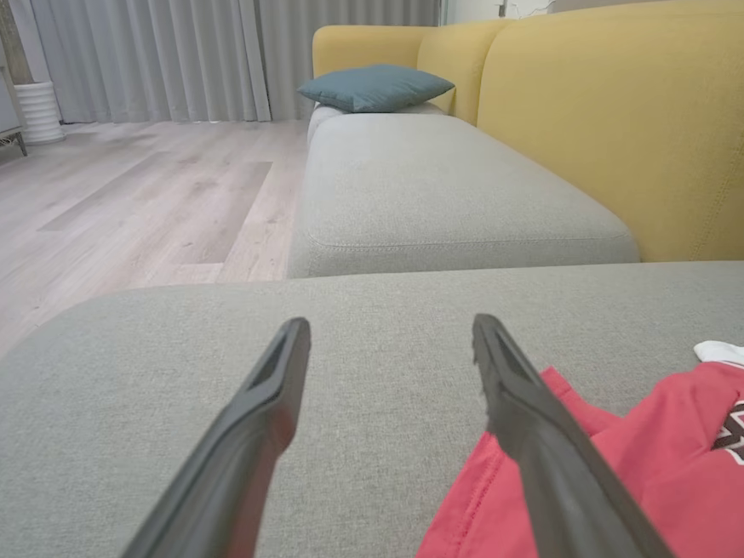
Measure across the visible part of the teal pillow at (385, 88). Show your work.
Actual size ~ 64.8 cm
Opposite edges: (299, 92), (453, 85)
Size in pixels = sqrt((453 - 299)**2 + (92 - 85)**2) = 154 px
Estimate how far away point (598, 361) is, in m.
0.309
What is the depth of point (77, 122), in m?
3.294
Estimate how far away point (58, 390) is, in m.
0.296
